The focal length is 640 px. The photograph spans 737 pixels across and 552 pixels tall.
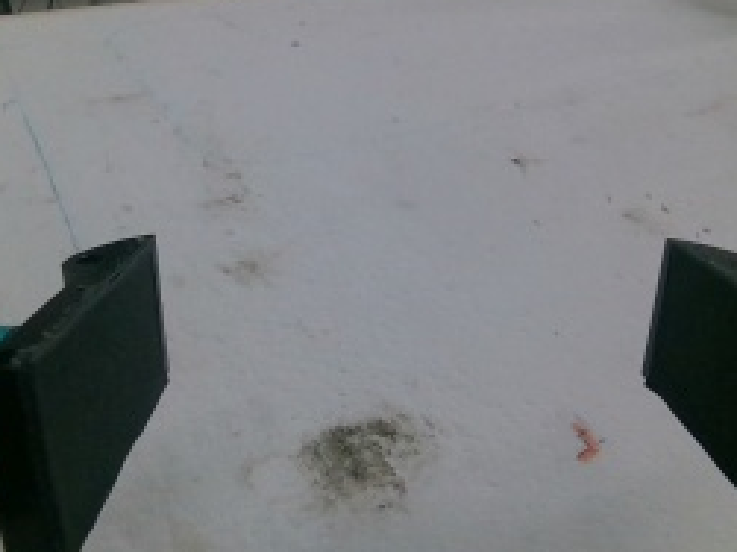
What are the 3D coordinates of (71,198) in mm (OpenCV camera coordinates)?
(-105, -28, 221)

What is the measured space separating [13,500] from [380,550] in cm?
8.3

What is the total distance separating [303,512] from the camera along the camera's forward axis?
0.138 meters

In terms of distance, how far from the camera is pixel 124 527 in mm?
132

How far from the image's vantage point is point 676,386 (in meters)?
0.099

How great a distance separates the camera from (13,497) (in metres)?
0.068

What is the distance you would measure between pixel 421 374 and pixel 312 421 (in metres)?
0.033

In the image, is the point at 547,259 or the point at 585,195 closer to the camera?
the point at 547,259

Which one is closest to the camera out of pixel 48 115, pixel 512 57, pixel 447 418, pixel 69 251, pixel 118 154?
pixel 447 418

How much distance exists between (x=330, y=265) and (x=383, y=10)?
0.266 meters

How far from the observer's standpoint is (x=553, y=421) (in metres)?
0.163

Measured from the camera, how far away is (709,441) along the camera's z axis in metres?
0.092

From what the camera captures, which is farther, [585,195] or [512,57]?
[512,57]

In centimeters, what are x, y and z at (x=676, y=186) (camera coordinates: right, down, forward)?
(12.5, -3.6, 26.1)

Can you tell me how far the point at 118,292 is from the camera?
86mm

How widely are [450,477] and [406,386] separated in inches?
1.10

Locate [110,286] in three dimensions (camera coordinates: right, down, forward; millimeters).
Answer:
(-35, 1, 84)

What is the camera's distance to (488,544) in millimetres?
136

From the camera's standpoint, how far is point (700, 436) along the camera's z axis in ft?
0.308

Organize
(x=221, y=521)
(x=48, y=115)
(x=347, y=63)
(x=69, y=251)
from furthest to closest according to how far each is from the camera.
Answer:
(x=347, y=63)
(x=48, y=115)
(x=69, y=251)
(x=221, y=521)

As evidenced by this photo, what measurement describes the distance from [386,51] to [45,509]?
0.324 metres

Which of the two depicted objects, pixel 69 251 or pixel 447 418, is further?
pixel 69 251

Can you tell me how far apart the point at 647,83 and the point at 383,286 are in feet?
0.761
